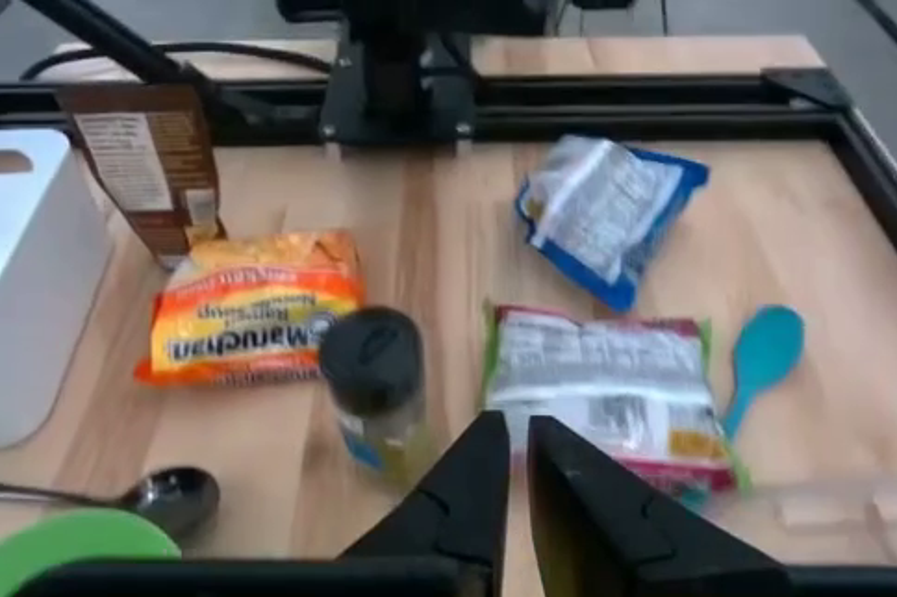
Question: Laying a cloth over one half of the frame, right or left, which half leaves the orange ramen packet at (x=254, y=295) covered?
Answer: left

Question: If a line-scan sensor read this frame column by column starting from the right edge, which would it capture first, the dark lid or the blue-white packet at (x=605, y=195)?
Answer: the blue-white packet

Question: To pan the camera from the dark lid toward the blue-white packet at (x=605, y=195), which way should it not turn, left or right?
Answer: left

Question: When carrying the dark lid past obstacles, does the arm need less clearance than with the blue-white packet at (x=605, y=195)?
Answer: yes

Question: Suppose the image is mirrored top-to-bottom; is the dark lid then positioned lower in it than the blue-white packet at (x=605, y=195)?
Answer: no

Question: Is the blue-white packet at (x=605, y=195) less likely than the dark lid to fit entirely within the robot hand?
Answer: yes

